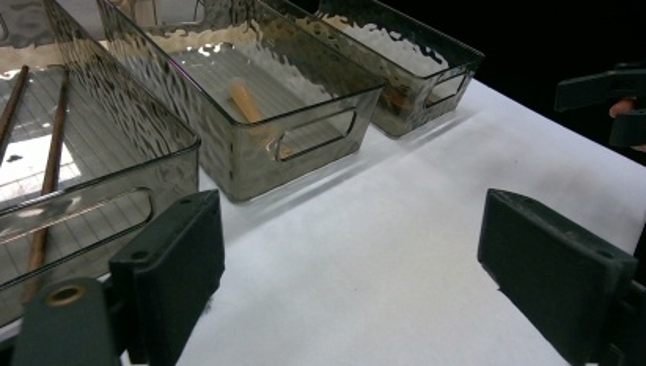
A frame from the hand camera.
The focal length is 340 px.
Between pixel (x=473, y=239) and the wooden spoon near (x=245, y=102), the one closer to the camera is pixel (x=473, y=239).
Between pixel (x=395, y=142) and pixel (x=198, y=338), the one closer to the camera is pixel (x=198, y=338).
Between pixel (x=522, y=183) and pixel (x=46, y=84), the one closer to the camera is pixel (x=46, y=84).
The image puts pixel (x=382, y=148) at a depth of 36.2 cm.
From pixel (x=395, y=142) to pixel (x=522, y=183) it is 14.7 cm.
